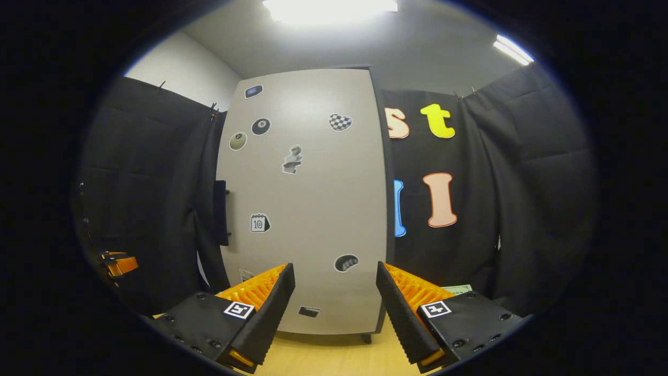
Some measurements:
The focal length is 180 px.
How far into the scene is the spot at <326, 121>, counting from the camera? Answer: 327 millimetres
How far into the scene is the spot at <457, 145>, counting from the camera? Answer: 719 millimetres
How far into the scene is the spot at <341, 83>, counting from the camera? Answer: 339 millimetres
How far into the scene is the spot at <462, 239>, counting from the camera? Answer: 661 millimetres
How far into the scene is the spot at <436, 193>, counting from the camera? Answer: 758 millimetres
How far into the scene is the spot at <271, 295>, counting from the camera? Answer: 84 millimetres
